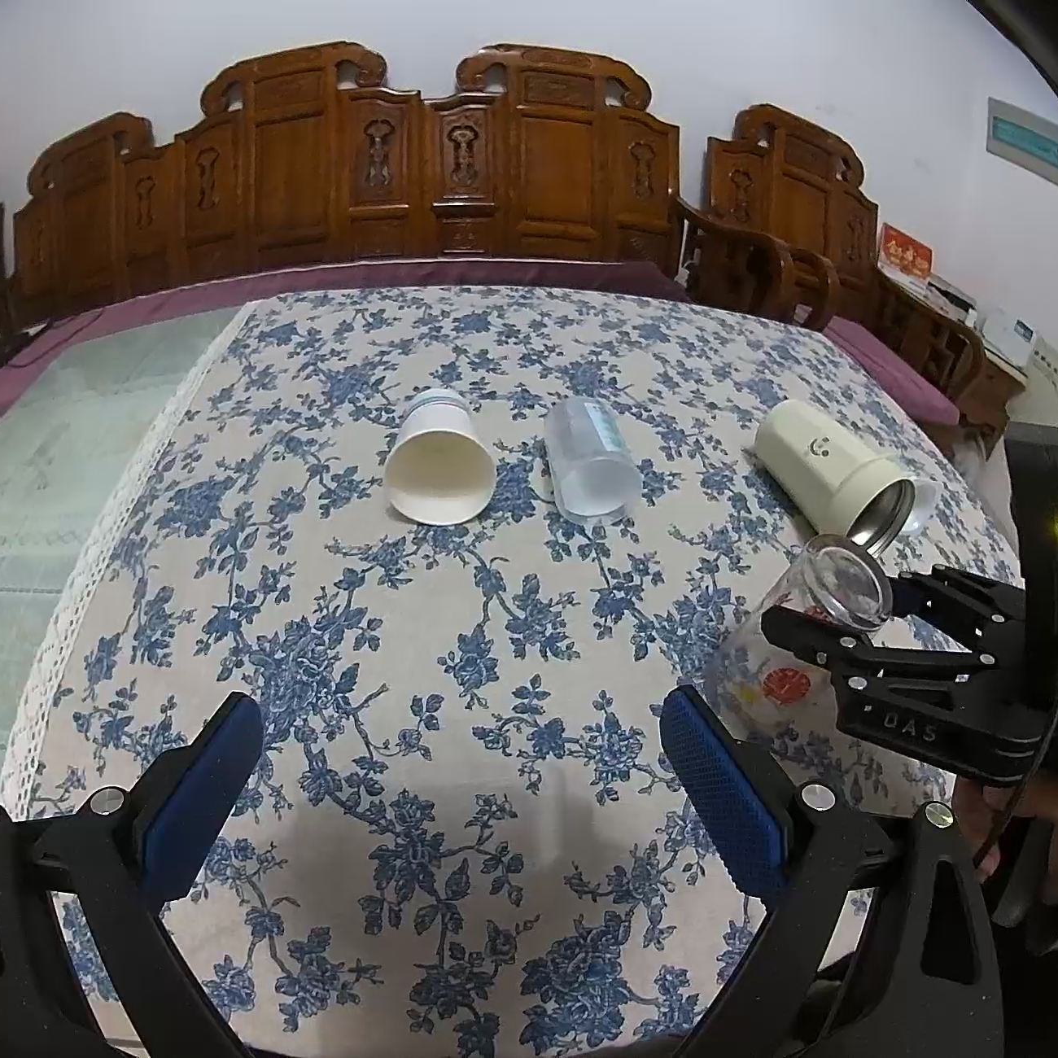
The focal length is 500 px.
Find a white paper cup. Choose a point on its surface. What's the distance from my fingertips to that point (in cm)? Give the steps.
Where the fingertips would meet: pixel (462, 683), depth ~ 13.1 cm
White paper cup: pixel (439, 475), depth ~ 31.1 cm
Ahead = object depth - fingertip depth = 31.1 - 13.1 = 18.0 cm
Right of the fingertips ~ -1.5 cm
Down from the fingertips ~ -8.3 cm
Total distance = sqrt(ahead**2 + right**2 + down**2) = sqrt(18.0**2 + (-1.5)**2 + (-8.3)**2) = 19.9 cm
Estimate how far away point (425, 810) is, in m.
0.21
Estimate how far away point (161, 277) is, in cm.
111.4
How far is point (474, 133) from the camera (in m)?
0.96
